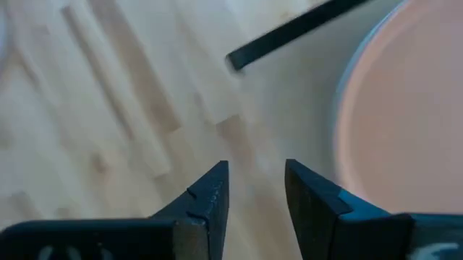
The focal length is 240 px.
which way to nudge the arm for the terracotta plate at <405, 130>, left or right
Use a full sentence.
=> The terracotta plate at <405, 130> is positioned to the gripper's right.
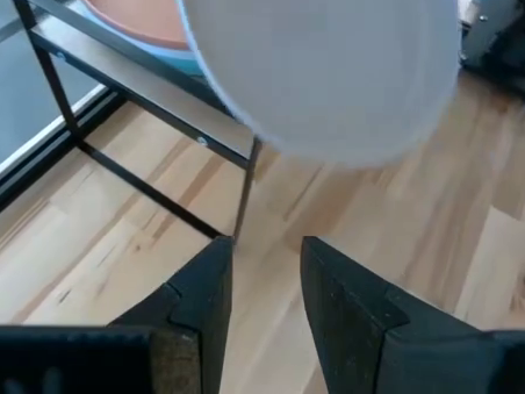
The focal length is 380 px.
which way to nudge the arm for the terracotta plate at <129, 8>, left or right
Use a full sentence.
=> The terracotta plate at <129, 8> is positioned to the gripper's left.
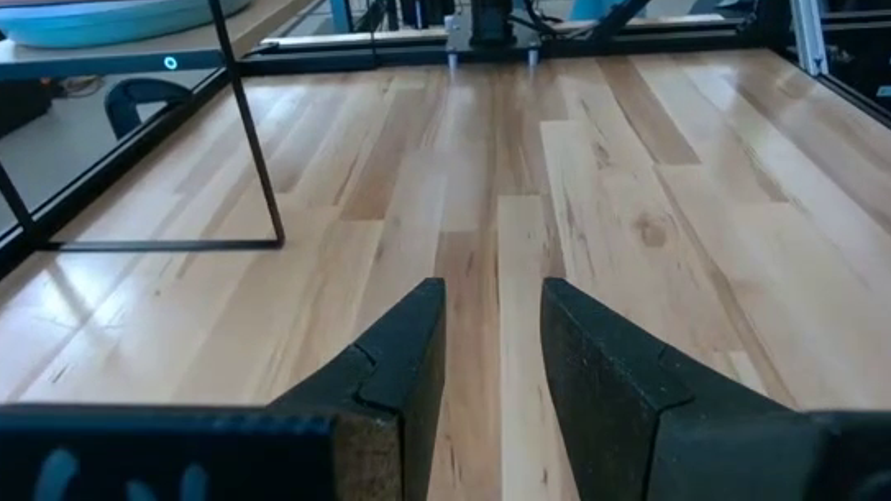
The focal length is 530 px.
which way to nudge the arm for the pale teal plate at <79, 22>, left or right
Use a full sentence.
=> The pale teal plate at <79, 22> is positioned to the gripper's left.
